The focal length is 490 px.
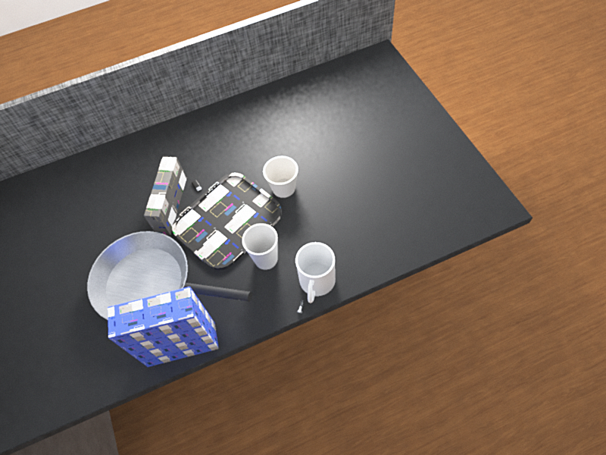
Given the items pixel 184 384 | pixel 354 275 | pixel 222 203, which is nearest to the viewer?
pixel 354 275

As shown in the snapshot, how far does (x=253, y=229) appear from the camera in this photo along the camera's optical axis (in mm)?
1152

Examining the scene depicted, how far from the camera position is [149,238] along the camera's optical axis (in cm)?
123.7

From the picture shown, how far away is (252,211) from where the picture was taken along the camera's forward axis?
128.7 cm

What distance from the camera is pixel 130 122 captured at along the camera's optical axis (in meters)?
1.426

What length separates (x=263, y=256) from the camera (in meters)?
1.121

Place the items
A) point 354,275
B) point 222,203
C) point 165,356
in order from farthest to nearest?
point 222,203 > point 354,275 > point 165,356

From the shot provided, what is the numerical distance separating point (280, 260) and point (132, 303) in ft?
1.260

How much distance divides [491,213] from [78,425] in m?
1.372

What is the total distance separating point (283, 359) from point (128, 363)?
2.787 feet

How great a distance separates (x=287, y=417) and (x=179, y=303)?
1.000 metres

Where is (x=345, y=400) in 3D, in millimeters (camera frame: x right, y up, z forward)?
(152, -623, 1784)

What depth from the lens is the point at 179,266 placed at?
3.994 ft

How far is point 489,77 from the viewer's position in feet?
8.253

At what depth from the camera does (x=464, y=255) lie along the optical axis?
2.034 metres

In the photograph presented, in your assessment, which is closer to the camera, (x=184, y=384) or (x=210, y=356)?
(x=210, y=356)

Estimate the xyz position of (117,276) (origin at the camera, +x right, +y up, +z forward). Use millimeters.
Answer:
(-460, -121, 1219)

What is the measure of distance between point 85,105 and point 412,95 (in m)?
0.915

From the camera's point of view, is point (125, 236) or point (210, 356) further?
point (125, 236)

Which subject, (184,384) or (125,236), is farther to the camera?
(184,384)

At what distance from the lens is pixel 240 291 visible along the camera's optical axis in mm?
1103

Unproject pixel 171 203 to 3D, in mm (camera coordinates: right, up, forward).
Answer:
(-337, 61, 1264)

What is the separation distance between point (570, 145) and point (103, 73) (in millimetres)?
2013
